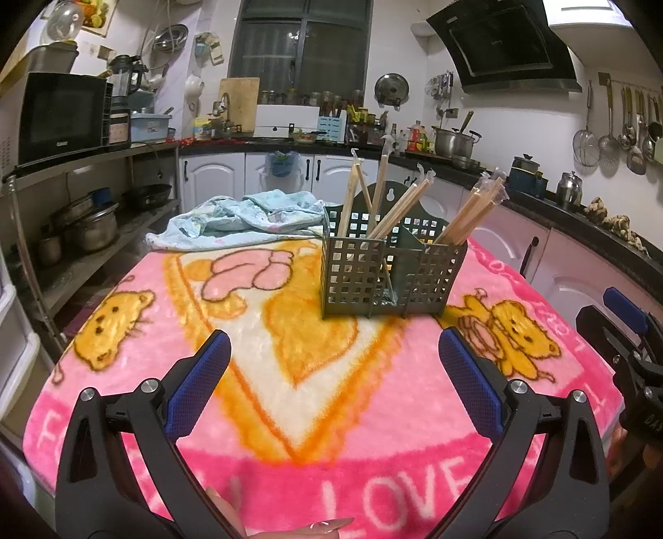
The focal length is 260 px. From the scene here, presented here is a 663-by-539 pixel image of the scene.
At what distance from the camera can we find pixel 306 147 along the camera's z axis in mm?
1384

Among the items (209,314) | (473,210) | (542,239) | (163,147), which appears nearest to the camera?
(473,210)

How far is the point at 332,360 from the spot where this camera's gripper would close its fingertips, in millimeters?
136

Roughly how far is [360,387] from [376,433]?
0.052 m

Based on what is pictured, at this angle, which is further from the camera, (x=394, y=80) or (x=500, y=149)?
(x=394, y=80)

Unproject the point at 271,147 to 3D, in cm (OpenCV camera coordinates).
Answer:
(-34.8, -67.3, 134.5)

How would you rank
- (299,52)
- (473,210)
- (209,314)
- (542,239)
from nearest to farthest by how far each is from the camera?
1. (473,210)
2. (209,314)
3. (542,239)
4. (299,52)

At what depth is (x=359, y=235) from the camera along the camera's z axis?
0.341 m

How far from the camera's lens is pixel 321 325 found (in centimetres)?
29.8

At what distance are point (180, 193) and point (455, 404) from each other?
163.3cm

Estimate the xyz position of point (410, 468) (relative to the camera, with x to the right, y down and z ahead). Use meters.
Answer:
(0.061, 0.160, 0.145)

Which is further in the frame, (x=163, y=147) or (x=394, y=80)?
(x=394, y=80)

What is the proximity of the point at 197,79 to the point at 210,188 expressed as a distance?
91.2 centimetres

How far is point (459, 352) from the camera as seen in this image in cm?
8.8

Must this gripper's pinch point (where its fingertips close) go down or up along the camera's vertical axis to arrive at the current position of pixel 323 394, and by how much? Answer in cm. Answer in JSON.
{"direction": "down", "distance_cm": 8.4}

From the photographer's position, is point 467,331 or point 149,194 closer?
point 467,331

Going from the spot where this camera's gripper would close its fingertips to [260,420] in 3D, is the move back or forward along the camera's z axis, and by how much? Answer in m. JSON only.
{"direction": "forward", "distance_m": 0.048}

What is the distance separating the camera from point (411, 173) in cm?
113.1

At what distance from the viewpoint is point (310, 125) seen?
1.798 metres

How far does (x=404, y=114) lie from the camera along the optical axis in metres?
1.837

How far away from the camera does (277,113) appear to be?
171.9 cm

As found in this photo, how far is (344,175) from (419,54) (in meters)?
1.479

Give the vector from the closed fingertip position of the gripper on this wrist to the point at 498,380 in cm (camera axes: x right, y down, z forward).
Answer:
(5.8, 0.5, -6.3)

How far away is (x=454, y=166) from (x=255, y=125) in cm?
151.6

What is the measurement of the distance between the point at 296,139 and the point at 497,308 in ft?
5.563

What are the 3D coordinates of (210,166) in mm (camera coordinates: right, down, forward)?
(-718, -578, 1317)

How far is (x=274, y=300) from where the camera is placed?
33.2 cm
